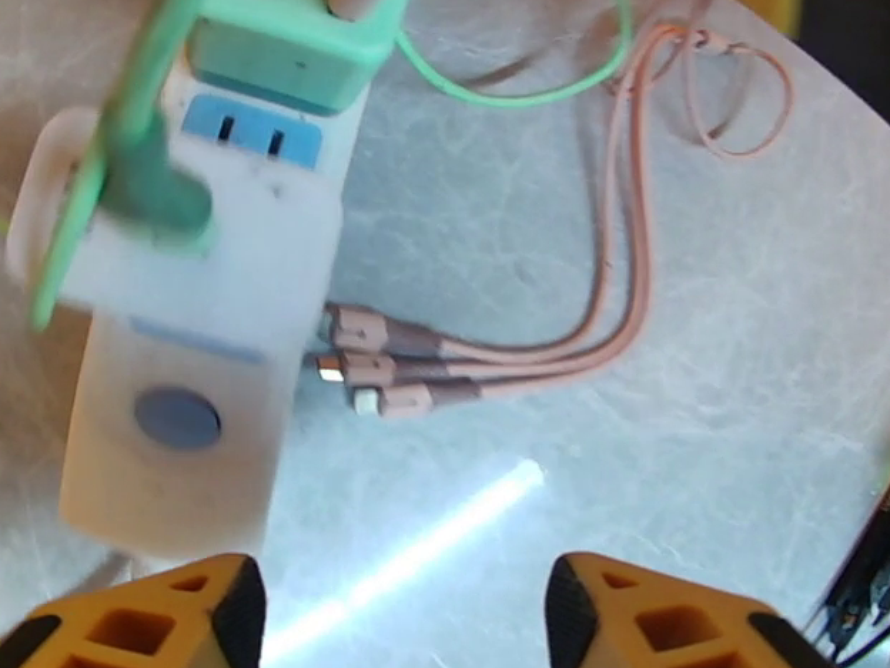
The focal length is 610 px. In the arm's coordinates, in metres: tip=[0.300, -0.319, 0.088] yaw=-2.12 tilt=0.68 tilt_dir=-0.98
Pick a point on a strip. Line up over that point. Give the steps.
Strip: at (177, 443)
Where the gripper would land: (316, 477)
Gap right in the image ≈ -0.038 m
Gap up in the image ≈ 0.014 m
Image right, in the arm's axes = (cos(yaw), sin(yaw)) = (cos(-2.12), sin(-2.12)) = (-0.522, -0.853)
Image up, in the arm's axes = (-sin(yaw), cos(yaw)) = (0.853, -0.522)
Move = gap right × image right + gap up × image up = -0.038 × (-0.522, -0.853) + 0.014 × (0.853, -0.522) = (0.032, 0.025) m
Target = tip + move = (0.300, -0.319) + (0.032, 0.025) = (0.332, -0.294) m
Distance to move = √(0.032² + 0.025²) = 0.041 m
Lined up already (within 0.02 m)? 0.041 ≥ 0.02, so no
